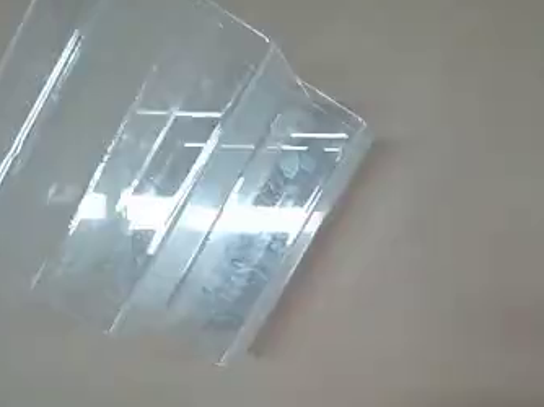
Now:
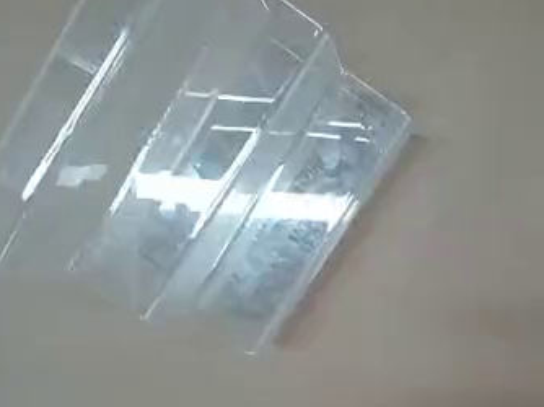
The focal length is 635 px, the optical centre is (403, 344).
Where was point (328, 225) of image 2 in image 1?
[290, 235]
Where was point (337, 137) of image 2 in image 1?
[303, 148]
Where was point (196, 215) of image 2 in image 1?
[152, 231]
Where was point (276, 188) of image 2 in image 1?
[240, 201]
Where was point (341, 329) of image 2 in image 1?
[311, 337]
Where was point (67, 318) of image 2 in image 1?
[42, 338]
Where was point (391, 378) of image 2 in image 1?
[364, 383]
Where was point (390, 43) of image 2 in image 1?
[345, 52]
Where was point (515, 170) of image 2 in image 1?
[475, 171]
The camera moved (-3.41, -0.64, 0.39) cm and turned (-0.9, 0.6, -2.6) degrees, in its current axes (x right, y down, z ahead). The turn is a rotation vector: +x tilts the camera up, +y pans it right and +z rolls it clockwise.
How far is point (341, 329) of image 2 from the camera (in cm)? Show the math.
Same point in image 1: (311, 337)
Lens distortion: small
Without the rotation = (311, 337) rotated by (0.9, -0.6, 2.6) degrees = (305, 323)
Parallax in x = 305 - 341 = -36 px
Pixels from centre = 305 - 403 = -98 px
Depth = (focal length * move right - pixels from centre * move ahead) / parallax = (635 * (-3.41) - (-98) * 0.39) / (-36) = (-2165.35 - (-38.22)) / (-36) = -2127.13 / (-36) = 59.1 cm
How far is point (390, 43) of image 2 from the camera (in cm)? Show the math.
Same point in image 1: (345, 52)
Lens distortion: small
Without the rotation = (345, 52) rotated by (0.9, -0.6, 2.6) degrees = (351, 37)
Parallax in x = 351 - 390 = -39 px
Pixels from centre = 351 - 403 = -52 px
Depth = (focal length * move right - pixels from centre * move ahead) / parallax = (635 * (-3.41) - (-52) * 0.39) / (-39) = (-2165.35 - (-20.28)) / (-39) = -2145.07 / (-39) = 55.0 cm
